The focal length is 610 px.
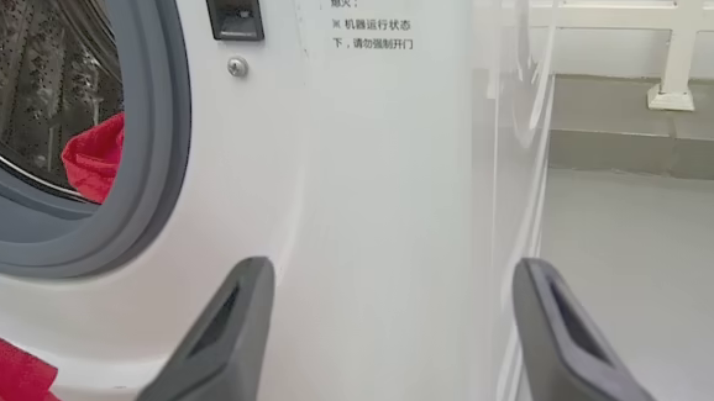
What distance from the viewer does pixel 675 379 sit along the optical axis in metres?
0.609

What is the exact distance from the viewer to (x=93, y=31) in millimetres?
673

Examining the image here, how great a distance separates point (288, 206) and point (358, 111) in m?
0.070

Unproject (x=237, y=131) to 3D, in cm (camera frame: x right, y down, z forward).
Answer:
(-5.2, -3.0, 26.7)

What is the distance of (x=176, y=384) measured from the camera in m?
0.077

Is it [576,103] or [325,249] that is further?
[576,103]

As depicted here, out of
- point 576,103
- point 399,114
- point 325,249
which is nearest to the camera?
point 399,114

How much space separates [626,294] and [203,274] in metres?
0.563

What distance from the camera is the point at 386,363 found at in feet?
0.937

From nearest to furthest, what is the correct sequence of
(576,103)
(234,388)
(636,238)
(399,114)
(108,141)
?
(234,388)
(399,114)
(108,141)
(636,238)
(576,103)

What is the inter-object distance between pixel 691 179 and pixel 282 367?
0.804 m

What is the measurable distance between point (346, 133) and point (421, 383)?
0.423 feet

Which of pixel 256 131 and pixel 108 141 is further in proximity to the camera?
pixel 108 141

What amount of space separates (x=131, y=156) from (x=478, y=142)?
0.169 meters

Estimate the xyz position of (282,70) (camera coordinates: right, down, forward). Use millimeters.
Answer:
(-30, -52, 241)

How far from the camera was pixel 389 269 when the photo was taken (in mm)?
254

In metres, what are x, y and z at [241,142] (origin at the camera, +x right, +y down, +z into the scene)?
(-0.051, -0.026, 0.270)

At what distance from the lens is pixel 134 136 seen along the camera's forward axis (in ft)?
0.931

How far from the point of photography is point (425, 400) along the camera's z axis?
29.0cm

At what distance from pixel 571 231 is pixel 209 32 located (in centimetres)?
69.0

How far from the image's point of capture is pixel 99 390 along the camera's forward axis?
15.45 inches

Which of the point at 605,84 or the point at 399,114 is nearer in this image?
the point at 399,114

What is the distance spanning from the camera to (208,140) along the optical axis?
0.276m
